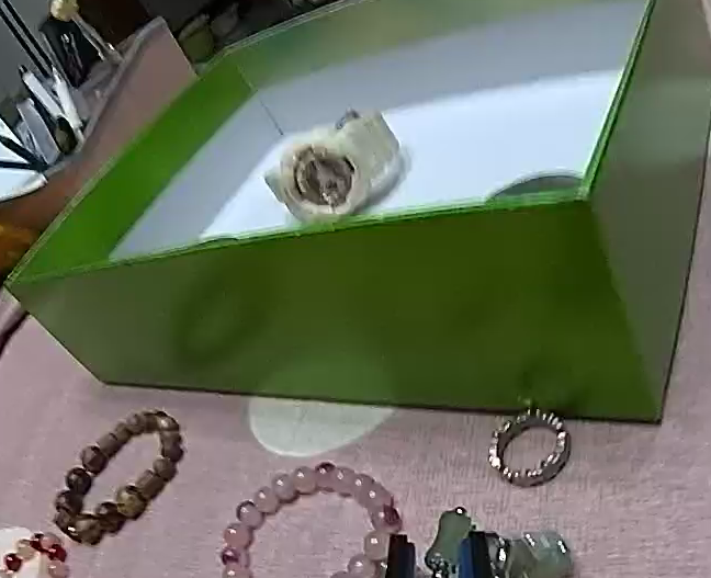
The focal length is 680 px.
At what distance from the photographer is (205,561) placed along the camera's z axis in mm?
205

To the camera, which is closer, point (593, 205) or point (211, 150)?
point (593, 205)

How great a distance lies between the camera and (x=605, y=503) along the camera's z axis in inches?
5.96

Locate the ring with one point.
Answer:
[534,446]

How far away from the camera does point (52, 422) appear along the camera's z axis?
1.082ft

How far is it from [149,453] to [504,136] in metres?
0.208

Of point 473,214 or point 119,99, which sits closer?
point 473,214

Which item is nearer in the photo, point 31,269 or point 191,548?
point 191,548

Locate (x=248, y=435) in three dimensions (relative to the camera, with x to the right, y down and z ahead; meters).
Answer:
(-0.039, 0.052, 0.239)

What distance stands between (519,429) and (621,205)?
0.074 meters

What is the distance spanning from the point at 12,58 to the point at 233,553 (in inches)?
122.49

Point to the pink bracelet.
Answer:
(312, 545)

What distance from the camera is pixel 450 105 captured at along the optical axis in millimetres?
352

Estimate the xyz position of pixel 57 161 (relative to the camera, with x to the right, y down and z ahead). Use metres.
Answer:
(-0.244, -0.109, 0.511)

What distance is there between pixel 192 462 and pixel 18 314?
0.289 meters

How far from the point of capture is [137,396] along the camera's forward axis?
30.0 cm

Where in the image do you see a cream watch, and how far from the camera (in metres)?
(337, 170), 0.304 metres

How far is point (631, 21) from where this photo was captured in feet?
0.911

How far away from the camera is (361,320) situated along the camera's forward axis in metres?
0.182

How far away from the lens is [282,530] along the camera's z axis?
0.197 m
